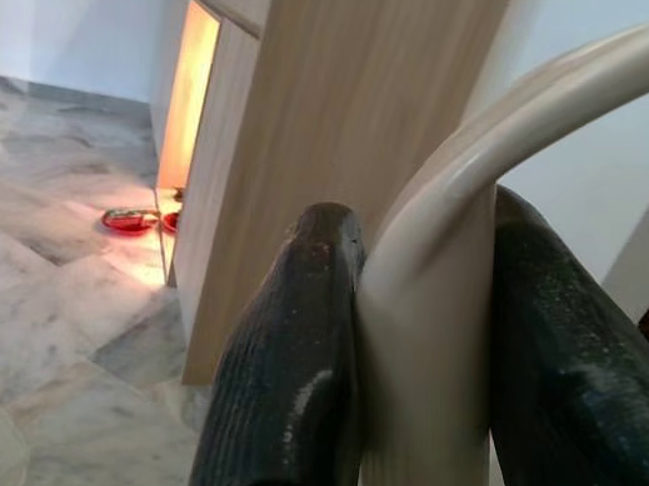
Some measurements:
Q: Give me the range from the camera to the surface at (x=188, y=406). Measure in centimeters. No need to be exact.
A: 110 centimeters
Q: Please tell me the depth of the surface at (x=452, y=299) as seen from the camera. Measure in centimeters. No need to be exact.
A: 6 centimeters
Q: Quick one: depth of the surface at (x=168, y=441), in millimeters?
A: 1012 millimeters
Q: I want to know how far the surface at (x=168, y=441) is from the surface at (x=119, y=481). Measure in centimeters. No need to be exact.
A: 12 centimeters
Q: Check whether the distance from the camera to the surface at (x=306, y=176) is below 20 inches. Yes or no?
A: no
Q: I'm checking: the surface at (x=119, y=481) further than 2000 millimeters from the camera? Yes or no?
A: no
